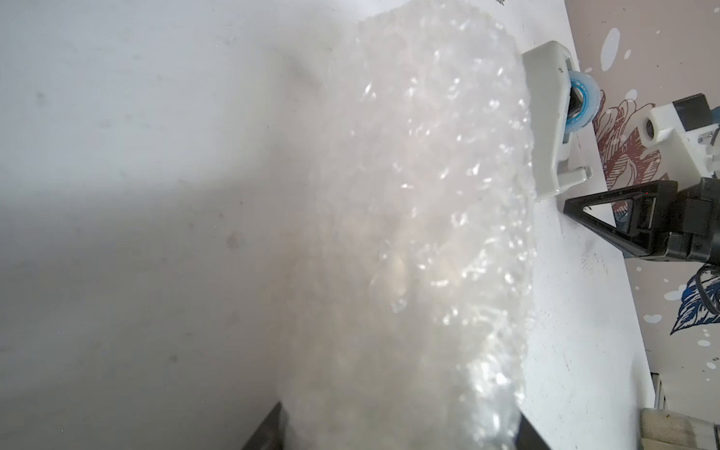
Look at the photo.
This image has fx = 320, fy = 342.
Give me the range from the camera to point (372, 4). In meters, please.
0.168 m

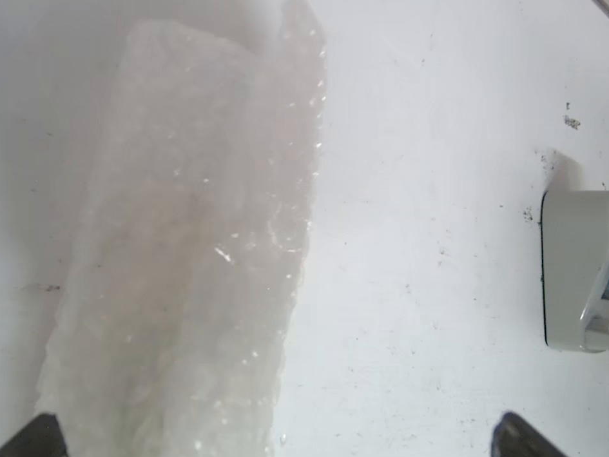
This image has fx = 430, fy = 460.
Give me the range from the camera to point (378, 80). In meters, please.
0.258 m

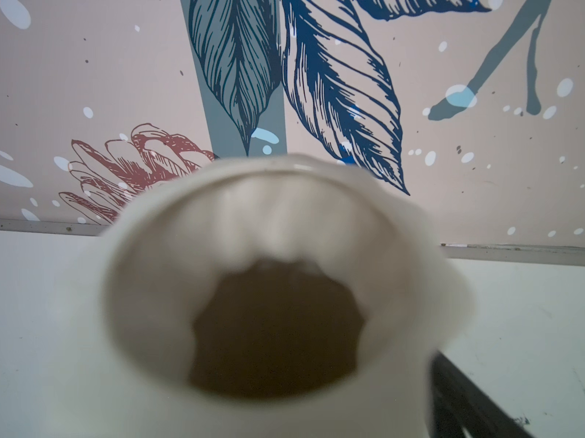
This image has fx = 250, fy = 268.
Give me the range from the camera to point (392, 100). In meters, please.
0.232 m

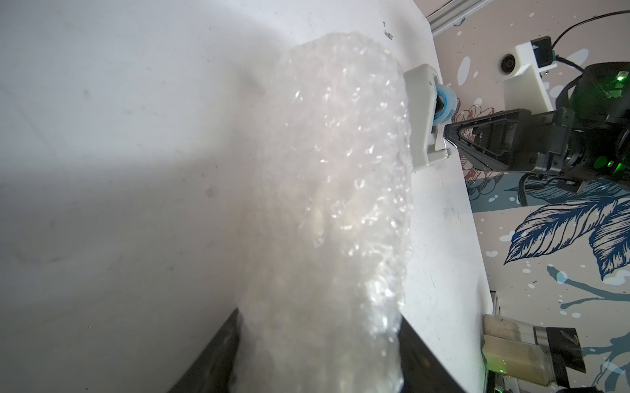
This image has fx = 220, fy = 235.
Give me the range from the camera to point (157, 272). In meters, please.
0.082 m

